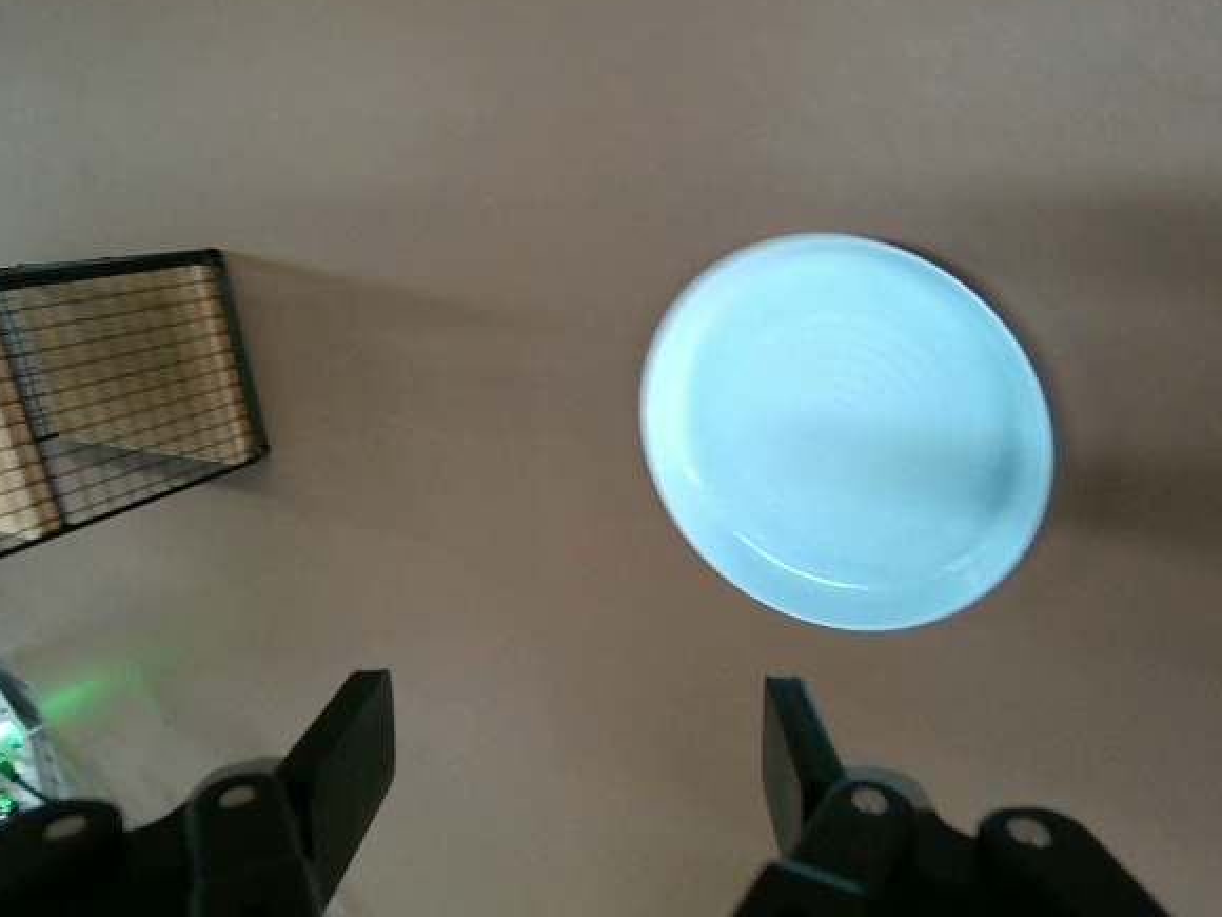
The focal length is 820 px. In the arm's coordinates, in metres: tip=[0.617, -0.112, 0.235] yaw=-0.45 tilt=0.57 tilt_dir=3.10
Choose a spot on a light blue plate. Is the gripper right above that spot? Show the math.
Light blue plate: pixel (848, 433)
Spot straight below the gripper: (883, 394)
Offset right in the picture: about -0.015 m
Offset up in the picture: about -0.020 m
Picture right, in the arm's axes = (cos(yaw), sin(yaw)) = (cos(-0.45), sin(-0.45)) = (0.900, -0.435)
Picture up, in the arm's axes = (-sin(yaw), cos(yaw)) = (0.435, 0.900)
Move = offset right * picture right + offset up * picture up = -0.015 * (0.900, -0.435) + (-0.020) * (0.435, 0.900) = (-0.022, -0.011) m
New position = tip + move = (0.617, -0.112) + (-0.022, -0.011) = (0.595, -0.123) m
Distance to move = sqrt((-0.022)^2 + (-0.011)^2) = 0.025 m
Lined up (within 0.02 m)? 0.025 >= 0.02, so no
